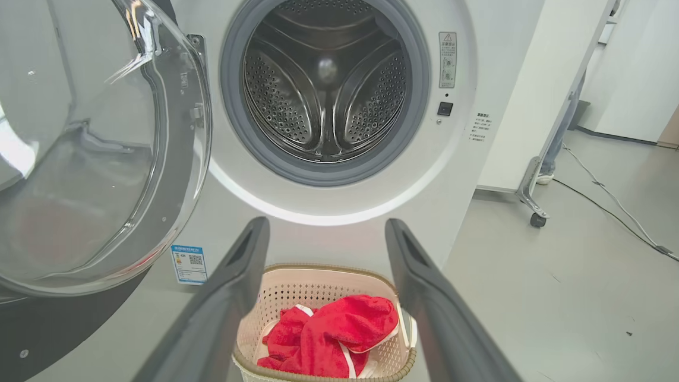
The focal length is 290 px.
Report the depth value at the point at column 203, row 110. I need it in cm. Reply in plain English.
The camera is separated from the point at column 203, row 110 by 31.8 centimetres.
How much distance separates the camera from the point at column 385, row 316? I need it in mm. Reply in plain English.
Relative to the camera, the point at column 385, row 316 sits at a depth of 495 millimetres.
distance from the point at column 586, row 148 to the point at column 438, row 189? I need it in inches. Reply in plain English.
The segment joining the point at column 586, row 148 and the point at column 438, row 189 has a length of 105.6 inches.
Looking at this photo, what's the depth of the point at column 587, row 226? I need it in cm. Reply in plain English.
In this image, the depth of the point at column 587, row 226 is roughly 119.5 centimetres.
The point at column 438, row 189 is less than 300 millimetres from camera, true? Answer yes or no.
No.
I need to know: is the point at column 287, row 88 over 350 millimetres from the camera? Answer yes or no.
Yes.
